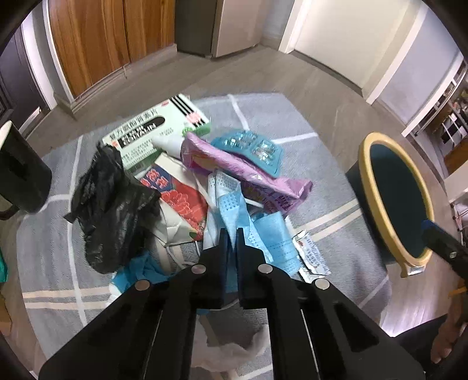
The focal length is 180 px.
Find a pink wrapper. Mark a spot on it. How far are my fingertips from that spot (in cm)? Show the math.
Where the fingertips would meet: at (231, 238), depth ≈ 13.1 cm
Pink wrapper: at (281, 194), depth ≈ 13.8 cm
Ahead = object depth − fingertip depth = 13.8 − 13.1 = 0.7 cm
Right of the fingertips ≈ 3.9 cm
Down from the fingertips ≈ -3.3 cm
Distance = √(ahead² + right² + down²) = √(0.7² + 3.9² + (-3.3)²) = 5.2 cm
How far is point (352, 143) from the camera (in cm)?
63.6
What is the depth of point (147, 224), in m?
0.134
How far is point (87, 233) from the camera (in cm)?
10.8
